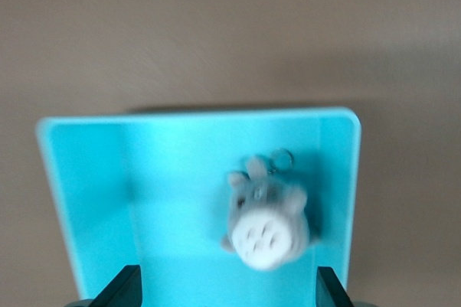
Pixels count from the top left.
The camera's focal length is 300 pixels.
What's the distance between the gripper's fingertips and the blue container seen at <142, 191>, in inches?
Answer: Distance is 8.5 in.
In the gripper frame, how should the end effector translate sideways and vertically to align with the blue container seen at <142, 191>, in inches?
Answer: Go 4.4 in to the left and 0.9 in up.
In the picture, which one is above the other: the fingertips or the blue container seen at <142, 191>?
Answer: In the picture, the blue container seen at <142, 191> is above the fingertips.
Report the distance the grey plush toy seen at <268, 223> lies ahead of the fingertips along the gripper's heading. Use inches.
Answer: Approx. 4.3 in.
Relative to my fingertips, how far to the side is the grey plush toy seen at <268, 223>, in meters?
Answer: That's 0.029 m to the right.
